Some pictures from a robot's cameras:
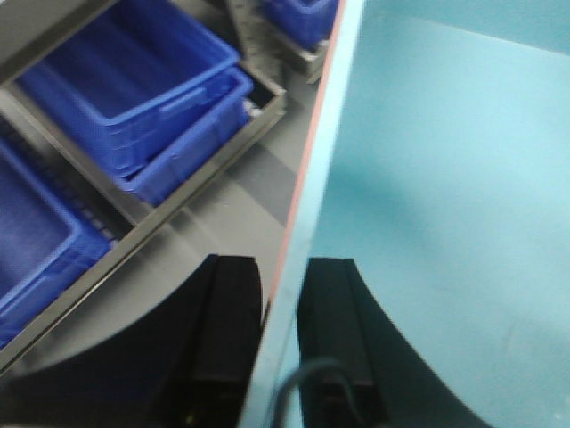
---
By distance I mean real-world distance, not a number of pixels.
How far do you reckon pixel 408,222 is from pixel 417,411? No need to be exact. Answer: That's roughly 147 millimetres.
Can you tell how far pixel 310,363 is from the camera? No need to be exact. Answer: About 81 millimetres from the camera.
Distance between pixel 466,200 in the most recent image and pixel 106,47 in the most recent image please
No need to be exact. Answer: I get 1130 millimetres.
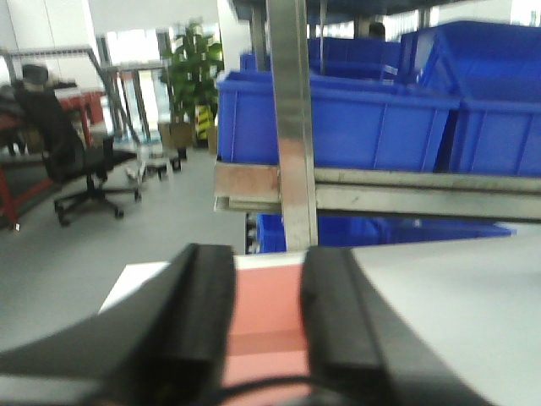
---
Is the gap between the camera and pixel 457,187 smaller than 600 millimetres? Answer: nope
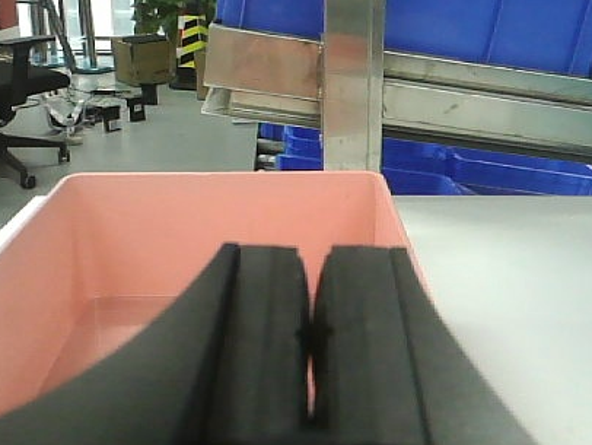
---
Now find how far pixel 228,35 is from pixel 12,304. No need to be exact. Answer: They're about 436 millimetres apart.
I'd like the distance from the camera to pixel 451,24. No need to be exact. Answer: I'd say 796 millimetres.
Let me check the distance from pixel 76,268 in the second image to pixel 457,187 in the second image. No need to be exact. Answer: The distance is about 2209 millimetres.
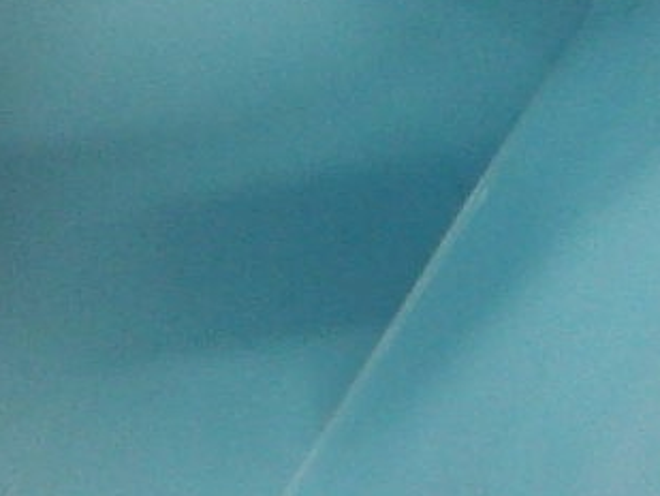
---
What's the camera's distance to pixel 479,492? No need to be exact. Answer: The depth is 96 millimetres.
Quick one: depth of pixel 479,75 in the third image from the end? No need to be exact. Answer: I'd estimate 1056 millimetres.
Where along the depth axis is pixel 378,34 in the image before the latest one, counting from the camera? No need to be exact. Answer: 652 millimetres, roughly.
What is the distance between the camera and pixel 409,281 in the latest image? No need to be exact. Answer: 163 millimetres.
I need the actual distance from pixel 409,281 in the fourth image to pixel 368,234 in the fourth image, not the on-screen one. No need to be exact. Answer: It's about 10 millimetres.
